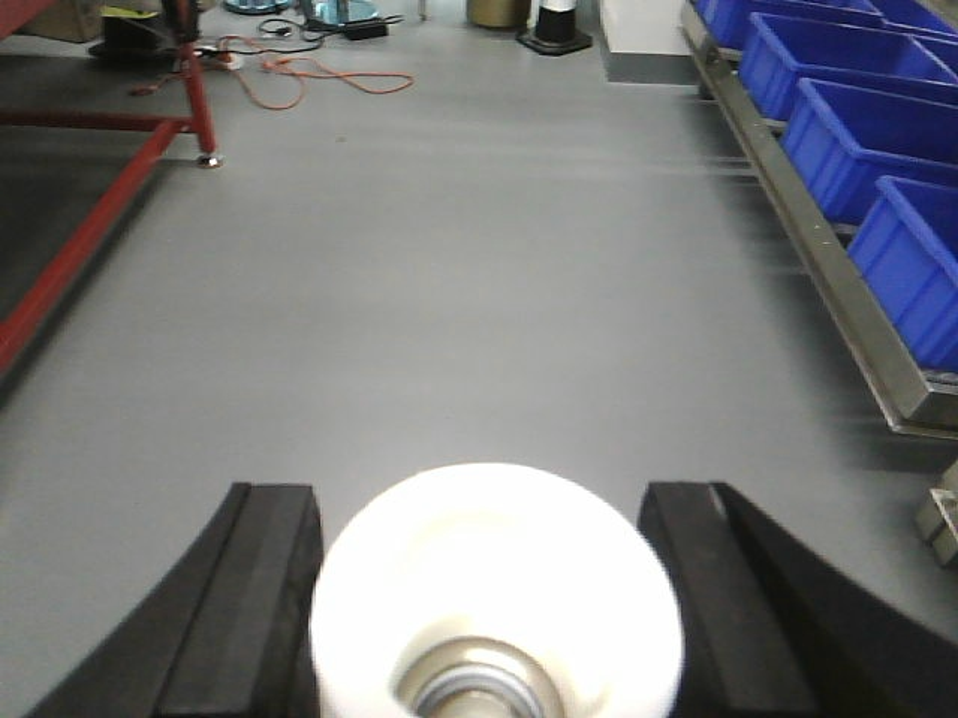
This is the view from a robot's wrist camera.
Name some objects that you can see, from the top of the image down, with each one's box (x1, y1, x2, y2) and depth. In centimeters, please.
- red metal frame: [0, 0, 217, 380], 155.2 cm
- metal rack: [681, 3, 958, 438], 124.5 cm
- blue plastic bin: [739, 13, 958, 120], 184.6 cm
- orange cable: [130, 34, 415, 111], 284.5 cm
- blue plastic bin: [781, 78, 958, 224], 152.4 cm
- blue plastic bin: [849, 177, 958, 371], 130.4 cm

